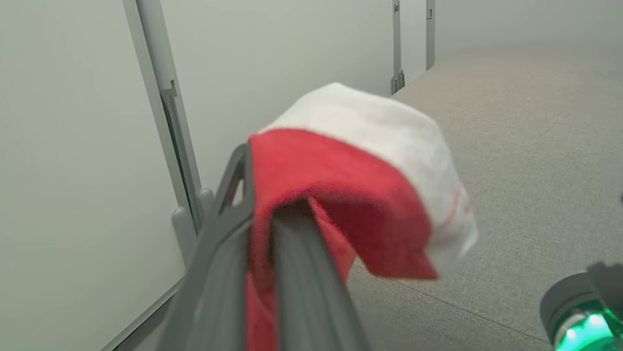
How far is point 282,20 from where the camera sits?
0.894m

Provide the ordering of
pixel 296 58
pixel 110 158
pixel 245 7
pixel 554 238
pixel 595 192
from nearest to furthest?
pixel 554 238 → pixel 595 192 → pixel 110 158 → pixel 245 7 → pixel 296 58

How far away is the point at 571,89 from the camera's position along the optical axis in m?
0.861

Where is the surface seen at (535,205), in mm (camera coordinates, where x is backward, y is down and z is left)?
(-520, 35, -281)

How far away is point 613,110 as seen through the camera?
0.756 meters

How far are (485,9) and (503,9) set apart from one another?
0.052 meters

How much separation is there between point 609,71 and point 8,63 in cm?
122.4

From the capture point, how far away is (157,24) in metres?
0.633

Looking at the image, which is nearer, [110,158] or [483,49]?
[110,158]

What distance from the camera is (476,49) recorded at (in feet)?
4.126

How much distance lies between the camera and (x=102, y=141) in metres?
0.605

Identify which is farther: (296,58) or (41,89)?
(296,58)

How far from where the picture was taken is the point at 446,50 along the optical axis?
4.418 ft

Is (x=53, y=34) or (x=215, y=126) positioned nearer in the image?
(x=53, y=34)

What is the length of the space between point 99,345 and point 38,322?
13.9cm

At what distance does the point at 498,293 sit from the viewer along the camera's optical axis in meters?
0.421

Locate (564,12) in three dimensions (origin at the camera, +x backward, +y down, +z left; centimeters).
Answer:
(-111.1, -46.6, -72.4)

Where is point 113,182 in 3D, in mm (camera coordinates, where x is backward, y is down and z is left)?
(-641, 13, 343)

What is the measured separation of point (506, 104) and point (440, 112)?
0.132 meters

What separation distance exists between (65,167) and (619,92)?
3.512ft

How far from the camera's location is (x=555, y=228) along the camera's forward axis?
479 millimetres

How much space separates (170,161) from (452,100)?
0.621m

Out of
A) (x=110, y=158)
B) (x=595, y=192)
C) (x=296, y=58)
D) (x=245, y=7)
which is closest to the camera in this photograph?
(x=595, y=192)
